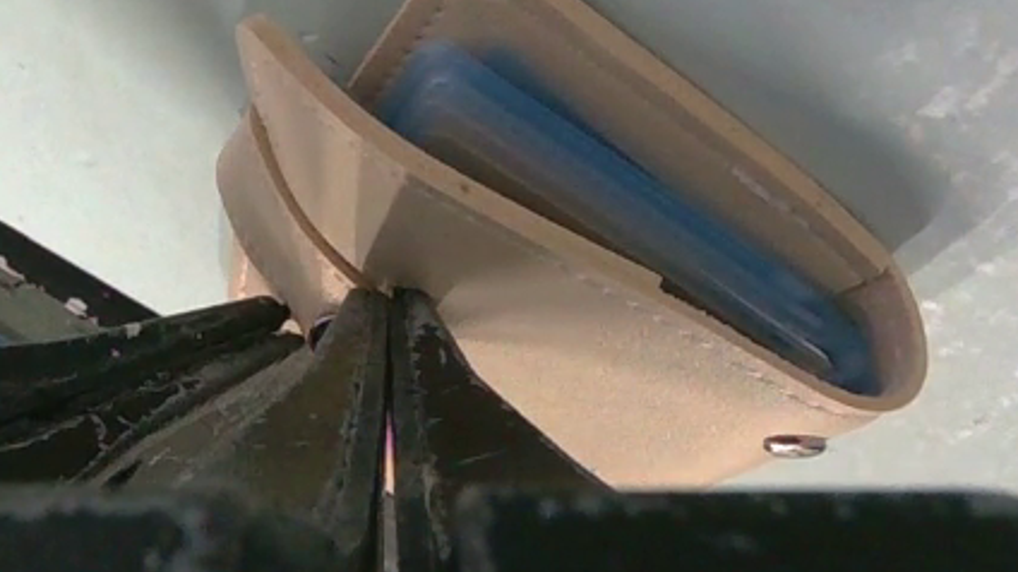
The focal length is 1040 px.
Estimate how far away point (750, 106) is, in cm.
10.5
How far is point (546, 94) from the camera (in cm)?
11.4
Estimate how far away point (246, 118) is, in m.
0.143
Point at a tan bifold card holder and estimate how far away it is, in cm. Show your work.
Location: (651, 390)
Endpoints: (241, 51), (915, 395)
Size in pixels = sqrt((915 - 241)^2 + (395 - 51)^2) = 757 px
Real size: about 8.6 cm
Depth = focal length * real size / size in pixels = 1040 * 8.6 / 757 = 11.8 cm
